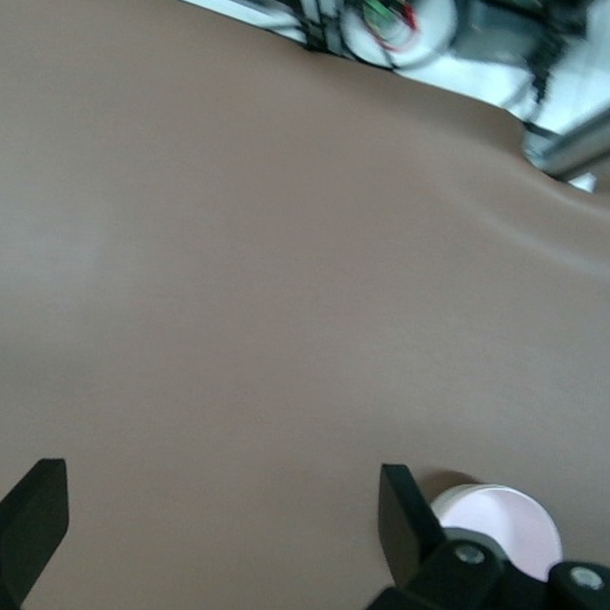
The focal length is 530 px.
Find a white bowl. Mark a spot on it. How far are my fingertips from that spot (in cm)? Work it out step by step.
Where the fingertips would meet: pixel (224, 493), depth ≈ 16.4 cm
White bowl: pixel (497, 512), depth ≈ 50.1 cm
Forward = object depth - fingertip depth = 50.1 - 16.4 = 33.7 cm
Right of the fingertips ≈ 23.9 cm
Down from the fingertips ≈ 14.7 cm
Straight-line distance = sqrt(forward^2 + right^2 + down^2) = sqrt(33.7^2 + 23.9^2 + 14.7^2) = 43.9 cm
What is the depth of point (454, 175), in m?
0.547
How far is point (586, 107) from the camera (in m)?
0.561
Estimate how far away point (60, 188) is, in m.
0.523
